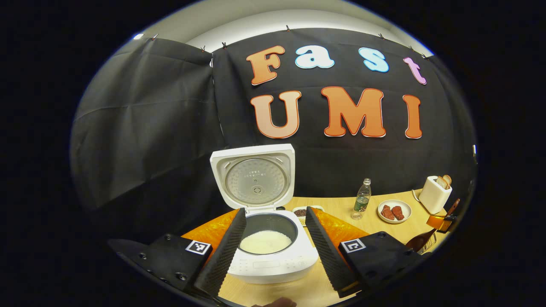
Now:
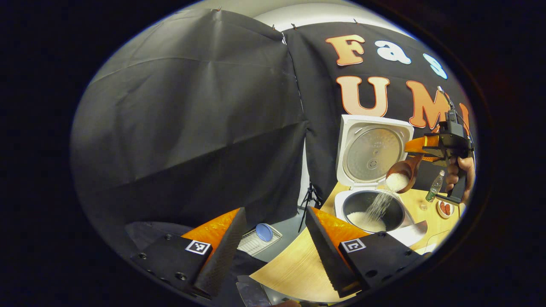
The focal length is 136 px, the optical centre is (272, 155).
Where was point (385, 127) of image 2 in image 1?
[255, 157]
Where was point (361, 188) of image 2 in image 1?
[257, 211]
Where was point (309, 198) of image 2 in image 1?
hidden
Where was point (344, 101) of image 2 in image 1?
[258, 122]
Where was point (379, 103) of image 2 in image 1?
[290, 119]
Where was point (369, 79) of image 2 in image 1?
[280, 95]
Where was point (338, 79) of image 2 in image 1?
[251, 100]
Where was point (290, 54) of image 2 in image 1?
[213, 78]
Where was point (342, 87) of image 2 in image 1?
[255, 108]
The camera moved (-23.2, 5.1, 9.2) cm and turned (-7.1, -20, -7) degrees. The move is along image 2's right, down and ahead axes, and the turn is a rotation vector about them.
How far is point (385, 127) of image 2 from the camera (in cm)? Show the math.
Match in image 1: (255, 157)
Lens distortion: too large to triangulate
Depth ≈ 27.8 cm
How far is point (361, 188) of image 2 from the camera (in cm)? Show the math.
Match in image 1: (257, 211)
Lens distortion: too large to triangulate
Depth ≈ 39.8 cm
